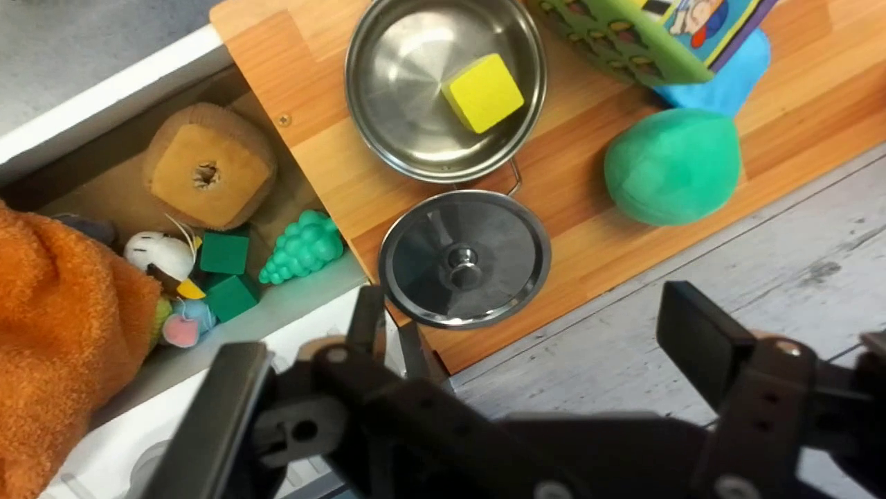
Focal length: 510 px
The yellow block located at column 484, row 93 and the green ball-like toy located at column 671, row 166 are 9.9 cm apart.
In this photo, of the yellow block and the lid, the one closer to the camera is the yellow block.
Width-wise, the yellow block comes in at 3.2 cm.
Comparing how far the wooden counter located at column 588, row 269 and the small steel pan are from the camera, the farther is the wooden counter.
